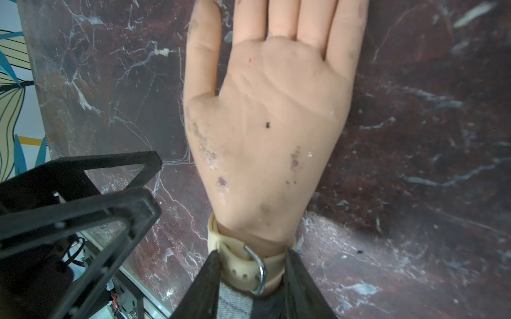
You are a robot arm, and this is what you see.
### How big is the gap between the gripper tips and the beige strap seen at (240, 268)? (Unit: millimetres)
Approximately 15 millimetres

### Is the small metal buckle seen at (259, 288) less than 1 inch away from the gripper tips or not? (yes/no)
Yes

